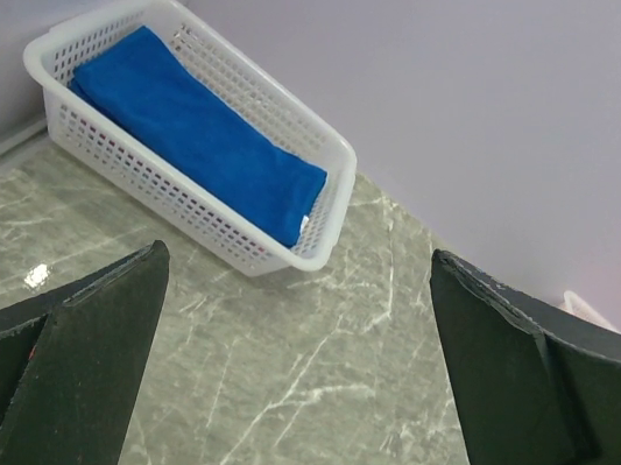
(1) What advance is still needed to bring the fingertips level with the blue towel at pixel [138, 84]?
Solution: 352 mm
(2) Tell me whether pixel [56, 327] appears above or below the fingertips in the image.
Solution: below
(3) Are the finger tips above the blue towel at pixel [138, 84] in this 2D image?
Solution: no
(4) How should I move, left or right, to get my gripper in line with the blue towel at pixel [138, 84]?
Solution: left
